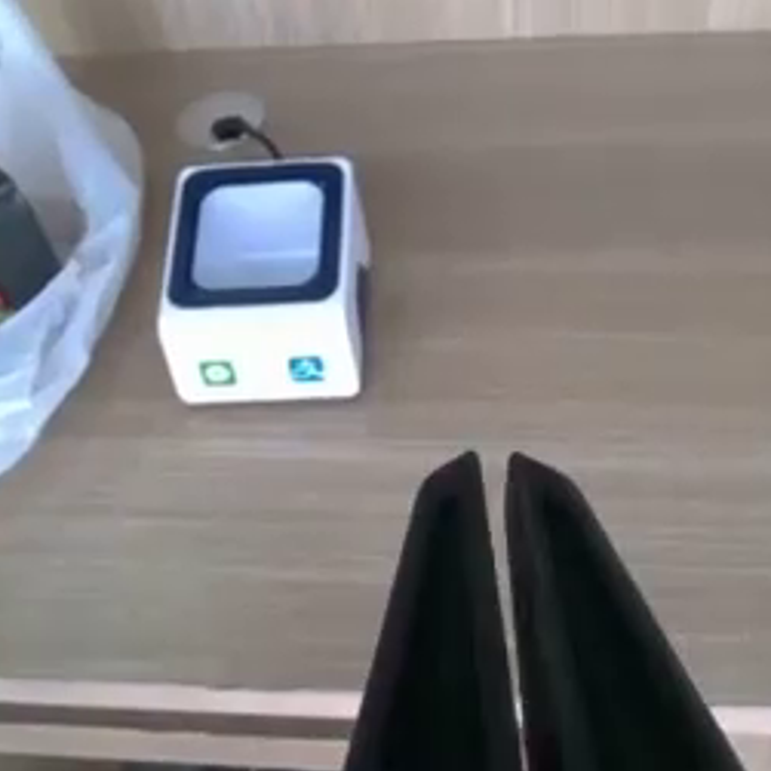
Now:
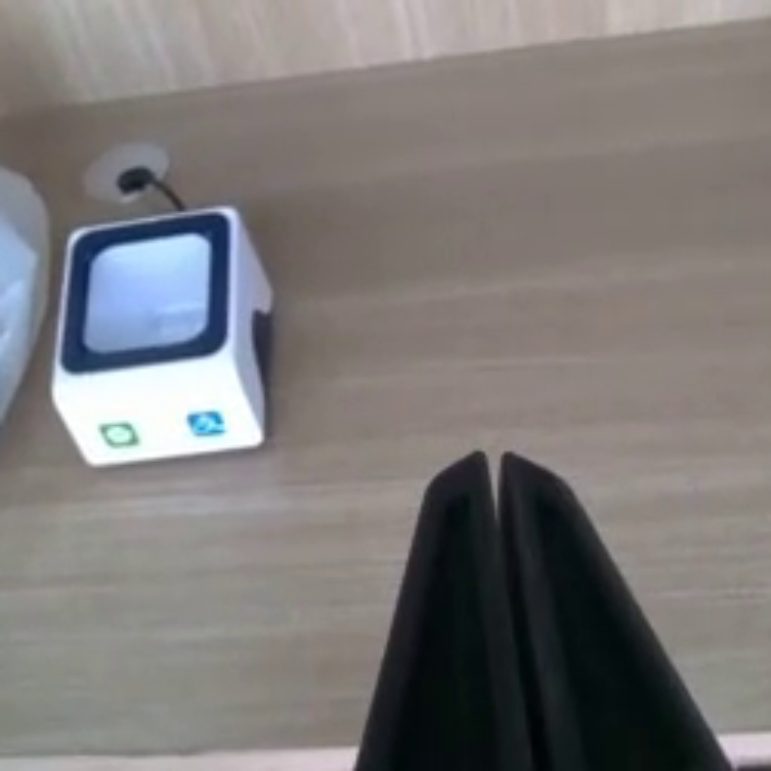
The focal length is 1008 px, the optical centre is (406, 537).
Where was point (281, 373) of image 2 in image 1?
[376, 328]
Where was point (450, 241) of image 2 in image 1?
[544, 216]
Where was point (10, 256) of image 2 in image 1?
[113, 190]
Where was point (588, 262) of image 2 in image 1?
[681, 248]
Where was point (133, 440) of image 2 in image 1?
[231, 380]
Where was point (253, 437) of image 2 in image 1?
[350, 387]
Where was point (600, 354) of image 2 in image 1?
[692, 337]
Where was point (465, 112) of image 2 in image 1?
[560, 93]
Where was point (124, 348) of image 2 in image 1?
[232, 287]
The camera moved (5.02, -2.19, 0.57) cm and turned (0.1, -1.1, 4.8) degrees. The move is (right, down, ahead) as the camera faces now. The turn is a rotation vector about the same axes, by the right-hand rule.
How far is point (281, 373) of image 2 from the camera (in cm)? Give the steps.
Same point in image 1: (376, 328)
Lens distortion: small
With the camera's turn undone = (376, 328) rotated by (-0.1, 1.1, -4.8) degrees = (378, 332)
Parallax in x = 378 - 281 = 97 px
Pixels from centre = 378 - 406 = -28 px
Depth = (focal length * move right - pixels from centre * move ahead) / parallax = (1008 * 5.02 - (-28) * 0.57) / 97 = (5060.16 - (-15.96)) / 97 = 5076.12 / 97 = 52.3 cm
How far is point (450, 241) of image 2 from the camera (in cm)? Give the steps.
Same point in image 1: (544, 216)
Lens distortion: small
With the camera's turn undone = (544, 216) rotated by (-0.1, 1.1, -4.8) degrees = (536, 206)
Parallax in x = 536 - 450 = 86 px
Pixels from centre = 536 - 406 = 130 px
Depth = (focal length * move right - pixels from centre * move ahead) / parallax = (1008 * 5.02 - 130 * 0.57) / 86 = (5060.16 - 74.1) / 86 = 4986.06 / 86 = 58.0 cm
